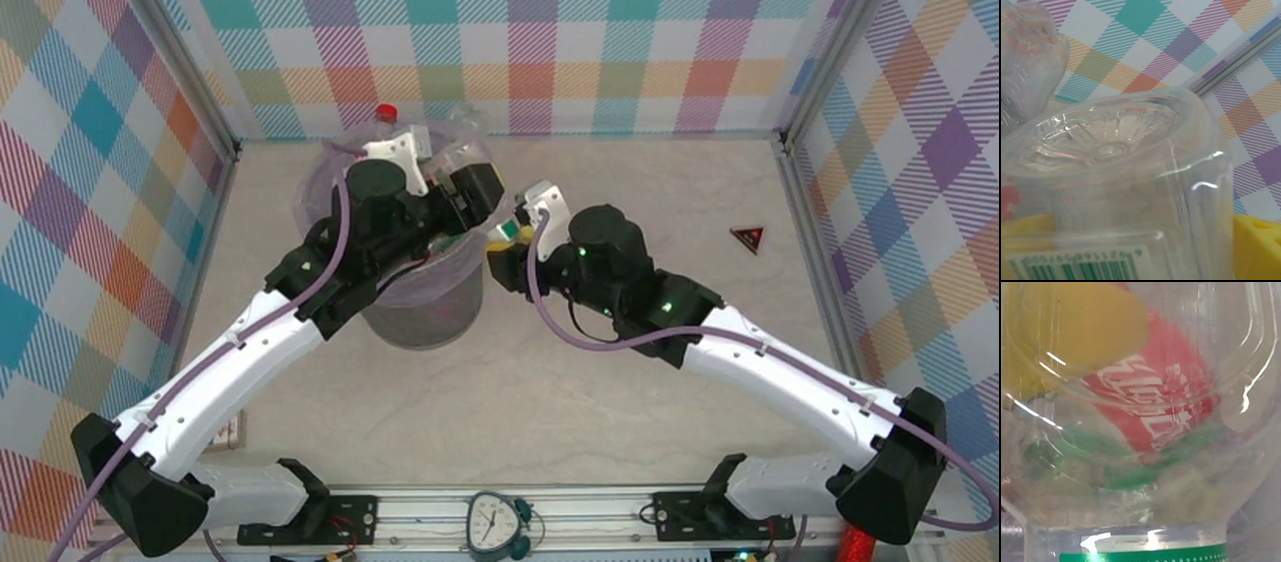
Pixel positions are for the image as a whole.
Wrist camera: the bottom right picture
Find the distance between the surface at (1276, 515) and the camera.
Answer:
5.6 inches
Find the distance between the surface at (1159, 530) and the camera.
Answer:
2.4 inches
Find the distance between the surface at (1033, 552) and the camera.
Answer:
2.6 inches
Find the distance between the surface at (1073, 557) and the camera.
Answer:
2.4 inches
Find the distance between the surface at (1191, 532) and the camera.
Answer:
2.5 inches
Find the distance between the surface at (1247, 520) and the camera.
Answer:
5.5 inches
